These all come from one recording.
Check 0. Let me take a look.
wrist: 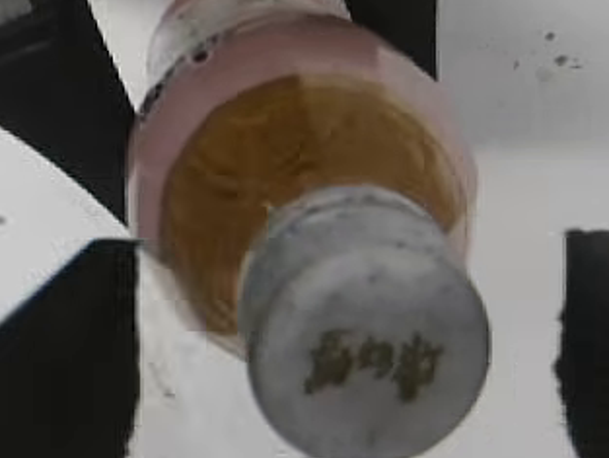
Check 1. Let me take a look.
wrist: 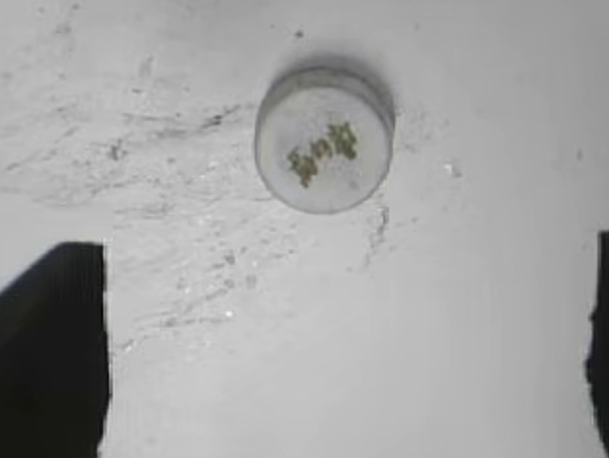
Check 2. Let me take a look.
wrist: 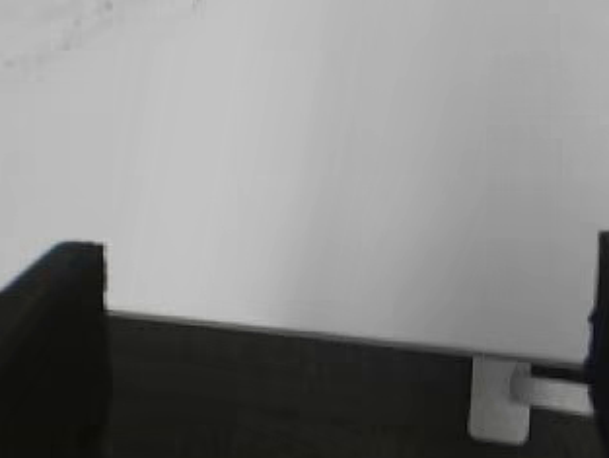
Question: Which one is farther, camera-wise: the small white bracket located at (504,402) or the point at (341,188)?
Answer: The small white bracket located at (504,402).

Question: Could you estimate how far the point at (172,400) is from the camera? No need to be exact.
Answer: 112 centimeters.

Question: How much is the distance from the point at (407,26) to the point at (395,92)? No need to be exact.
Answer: 3 centimeters.

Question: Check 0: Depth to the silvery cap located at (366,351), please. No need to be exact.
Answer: 11 centimeters.

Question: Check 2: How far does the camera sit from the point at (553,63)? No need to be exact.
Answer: 34 centimeters.

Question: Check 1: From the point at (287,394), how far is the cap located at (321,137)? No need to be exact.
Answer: 7 centimeters.

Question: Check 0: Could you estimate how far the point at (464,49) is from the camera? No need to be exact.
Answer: 33 centimeters.

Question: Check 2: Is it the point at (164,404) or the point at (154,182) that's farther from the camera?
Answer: The point at (164,404).

